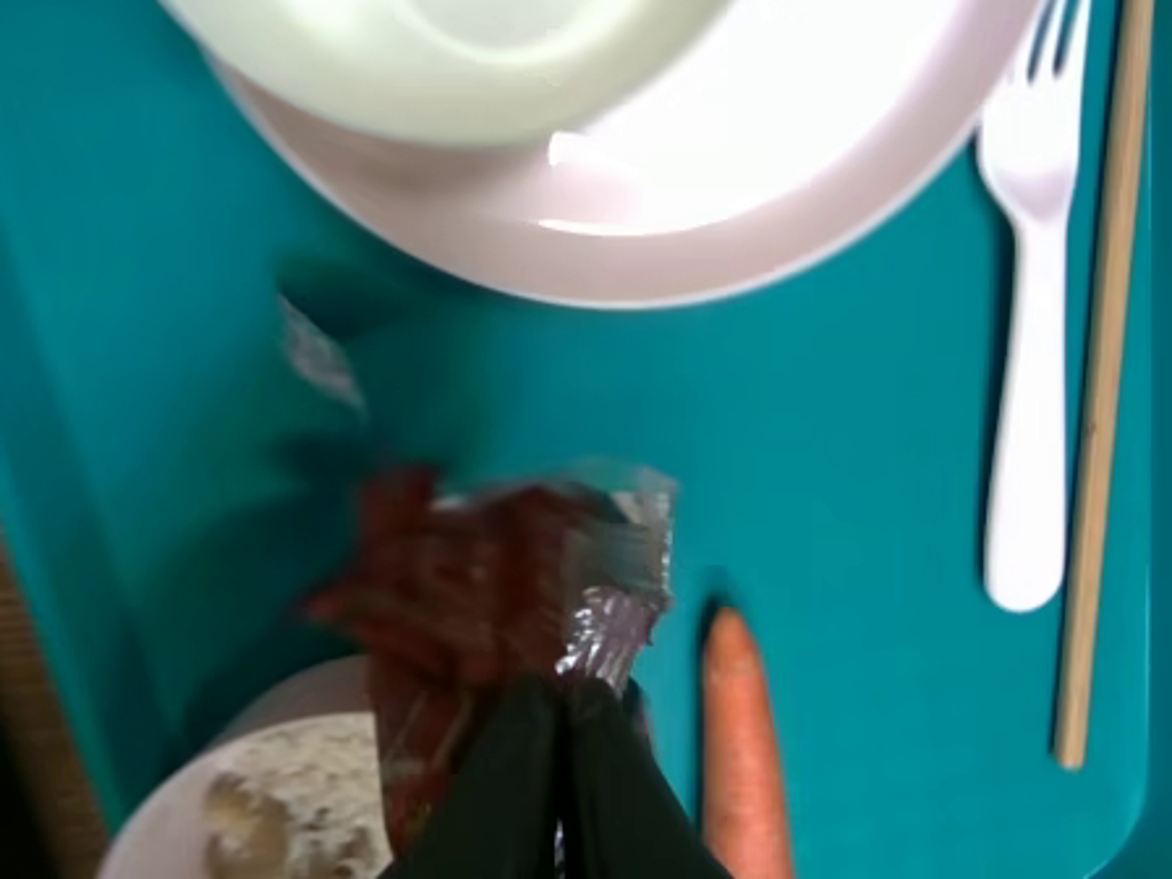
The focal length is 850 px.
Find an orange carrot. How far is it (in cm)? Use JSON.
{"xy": [744, 817], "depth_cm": 22.2}
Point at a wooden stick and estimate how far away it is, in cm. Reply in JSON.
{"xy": [1126, 132], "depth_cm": 20.1}
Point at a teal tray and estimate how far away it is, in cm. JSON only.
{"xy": [103, 221], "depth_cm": 19.0}
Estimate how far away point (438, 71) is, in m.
0.175
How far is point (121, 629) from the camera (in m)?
0.212
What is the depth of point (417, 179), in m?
0.182
